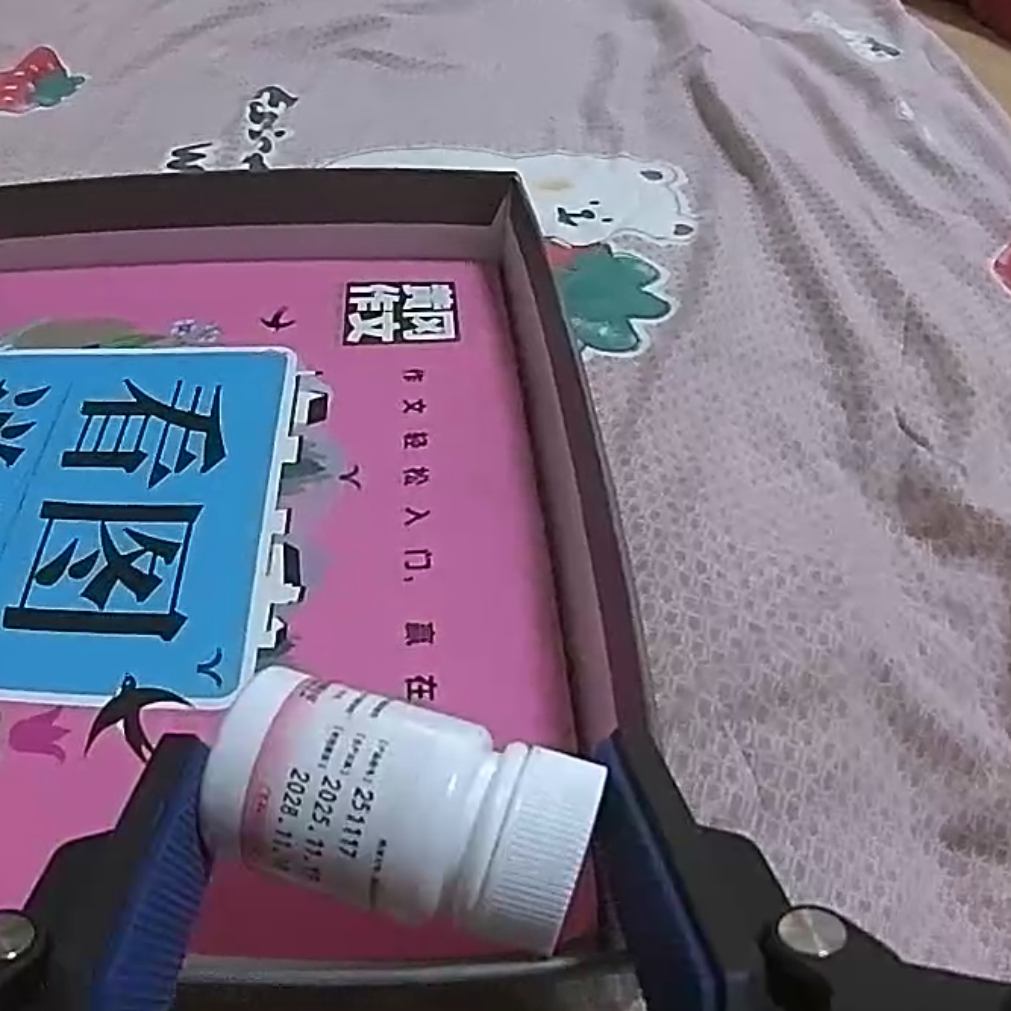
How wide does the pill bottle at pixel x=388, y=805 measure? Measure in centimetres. approximately 2.5 centimetres
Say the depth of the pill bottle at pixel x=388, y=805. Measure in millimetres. approximately 102 millimetres
